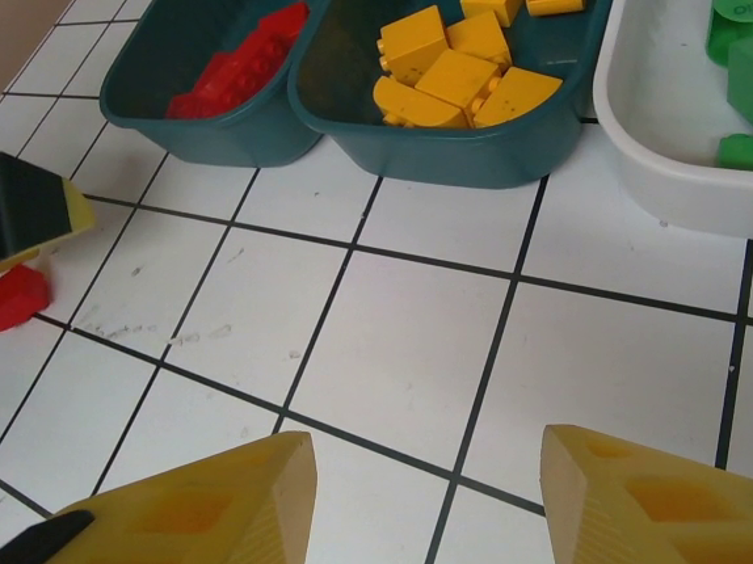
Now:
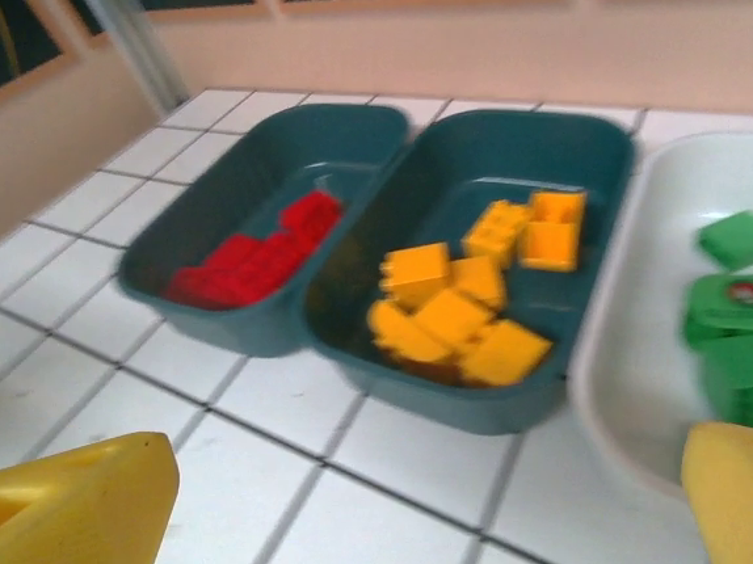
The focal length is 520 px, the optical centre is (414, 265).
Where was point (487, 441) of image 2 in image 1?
[508, 194]
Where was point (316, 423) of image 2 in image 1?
[339, 214]
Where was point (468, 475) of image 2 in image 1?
[496, 228]
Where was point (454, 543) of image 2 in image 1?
[491, 290]
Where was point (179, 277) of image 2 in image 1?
[168, 106]
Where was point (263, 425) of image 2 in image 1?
[287, 227]
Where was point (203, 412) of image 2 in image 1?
[228, 228]
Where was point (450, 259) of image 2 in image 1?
[446, 24]
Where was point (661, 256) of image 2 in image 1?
out of view
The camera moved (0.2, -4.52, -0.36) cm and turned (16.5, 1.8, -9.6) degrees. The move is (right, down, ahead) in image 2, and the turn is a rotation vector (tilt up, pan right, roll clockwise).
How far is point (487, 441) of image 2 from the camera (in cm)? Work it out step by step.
In image 1: (508, 194)
Lens distortion: small
Corrected for the turn = (508, 194) rotated by (-16.5, -1.8, 9.6) degrees = (490, 360)
Parallax in y = 360 − 441 = -81 px
Pixels from centre = 360 − 265 = 95 px
Depth = (focal length × move down − pixels from centre × move ahead) ÷ parallax = (520 × (-4.52) − 95 × (-0.36)) ÷ (-81) = (-2350.4 − (-34.2)) ÷ (-81) = -2316.2 ÷ (-81) = 28.6 cm
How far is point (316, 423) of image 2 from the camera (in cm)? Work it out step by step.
In image 1: (339, 214)
Lens distortion: small
Corrected for the turn = (339, 214) rotated by (-16.5, -1.8, 9.6) degrees = (318, 351)
Parallax in y = 351 − 423 = -72 px
Pixels from centre = 351 − 265 = 86 px
Depth = (focal length × move down − pixels from centre × move ahead) ÷ parallax = (520 × (-4.52) − 86 × (-0.36)) ÷ (-72) = (-2350.4 − (-30.96)) ÷ (-72) = -2319.44 ÷ (-72) = 32.2 cm
